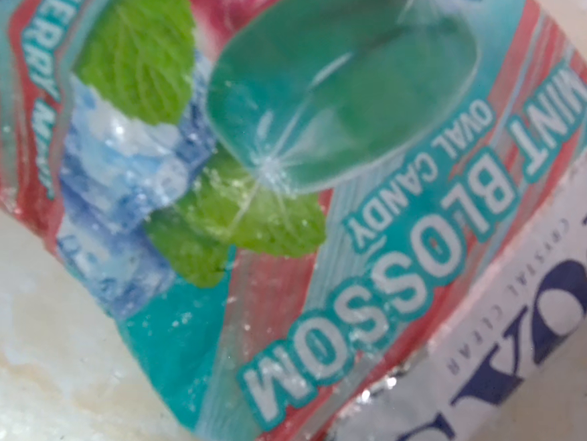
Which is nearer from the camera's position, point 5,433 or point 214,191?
point 214,191

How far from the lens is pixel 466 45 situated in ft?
0.250

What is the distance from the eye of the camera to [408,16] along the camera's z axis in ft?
0.248

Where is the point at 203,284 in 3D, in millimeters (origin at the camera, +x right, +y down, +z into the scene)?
(-14, 10, 75)

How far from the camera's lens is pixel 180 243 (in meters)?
0.075

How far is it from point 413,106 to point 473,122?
0.011 m

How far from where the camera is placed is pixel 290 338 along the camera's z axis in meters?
0.072

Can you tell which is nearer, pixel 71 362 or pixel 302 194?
pixel 302 194

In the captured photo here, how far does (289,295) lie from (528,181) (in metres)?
0.044

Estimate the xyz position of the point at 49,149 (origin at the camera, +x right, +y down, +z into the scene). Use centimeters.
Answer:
(-3.9, -1.0, 7.8)

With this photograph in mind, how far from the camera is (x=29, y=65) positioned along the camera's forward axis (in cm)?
7.9

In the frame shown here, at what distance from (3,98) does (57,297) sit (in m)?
0.048

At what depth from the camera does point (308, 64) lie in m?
0.074

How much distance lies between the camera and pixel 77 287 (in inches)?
4.39

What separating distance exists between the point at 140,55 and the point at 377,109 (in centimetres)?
3.9

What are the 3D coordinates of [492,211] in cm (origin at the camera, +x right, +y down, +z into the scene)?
(3.3, -0.1, 7.2)

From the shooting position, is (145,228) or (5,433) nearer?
(145,228)

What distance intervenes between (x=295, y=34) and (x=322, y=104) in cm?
1.1

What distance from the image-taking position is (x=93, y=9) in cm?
7.9

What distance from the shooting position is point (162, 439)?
0.108 metres

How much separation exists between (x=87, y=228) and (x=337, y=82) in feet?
0.152
